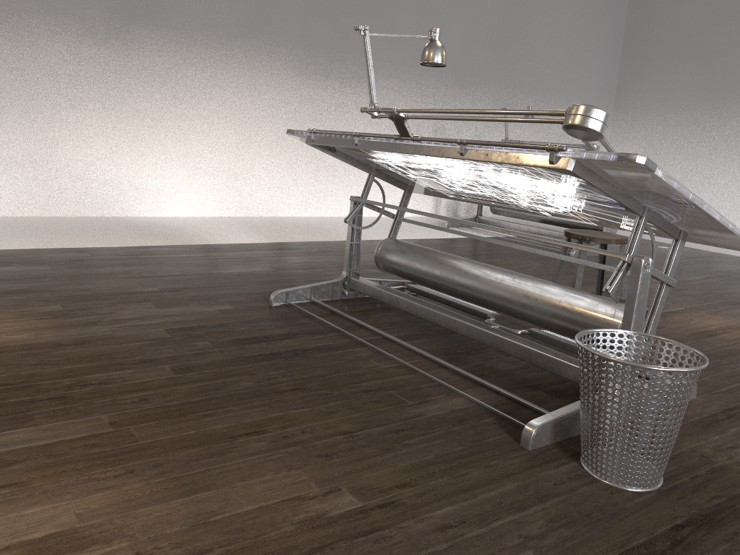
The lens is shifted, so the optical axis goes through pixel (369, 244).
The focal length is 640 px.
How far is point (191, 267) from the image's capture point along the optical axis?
407 centimetres

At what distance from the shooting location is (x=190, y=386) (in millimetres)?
2206

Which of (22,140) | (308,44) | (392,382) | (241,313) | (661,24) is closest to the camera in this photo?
(392,382)

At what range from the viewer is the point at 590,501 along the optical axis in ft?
5.53

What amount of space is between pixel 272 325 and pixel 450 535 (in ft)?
5.46

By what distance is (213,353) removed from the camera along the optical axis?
2561 mm

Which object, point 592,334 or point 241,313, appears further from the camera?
point 241,313

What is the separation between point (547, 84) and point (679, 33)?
6.79 feet

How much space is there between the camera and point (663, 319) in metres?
3.77

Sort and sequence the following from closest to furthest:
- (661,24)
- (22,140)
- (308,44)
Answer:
(22,140)
(308,44)
(661,24)

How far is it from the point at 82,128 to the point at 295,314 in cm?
360

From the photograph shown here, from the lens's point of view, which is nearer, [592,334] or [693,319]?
[592,334]

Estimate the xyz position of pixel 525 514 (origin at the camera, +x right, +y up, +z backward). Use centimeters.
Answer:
(39, -68, -160)

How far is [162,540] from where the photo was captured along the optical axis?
4.52 ft

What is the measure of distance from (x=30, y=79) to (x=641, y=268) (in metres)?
5.21

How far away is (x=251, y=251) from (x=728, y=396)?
329 centimetres

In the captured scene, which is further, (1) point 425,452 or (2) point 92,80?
(2) point 92,80

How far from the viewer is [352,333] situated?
2.97 meters

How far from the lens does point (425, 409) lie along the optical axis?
2.18 meters

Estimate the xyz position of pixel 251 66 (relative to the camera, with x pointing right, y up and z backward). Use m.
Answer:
(-1.20, 1.81, -6.51)

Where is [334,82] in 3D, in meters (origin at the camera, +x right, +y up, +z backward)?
(-0.40, 1.79, -7.10)

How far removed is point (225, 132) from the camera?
6480mm

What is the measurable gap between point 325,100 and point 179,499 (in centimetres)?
596
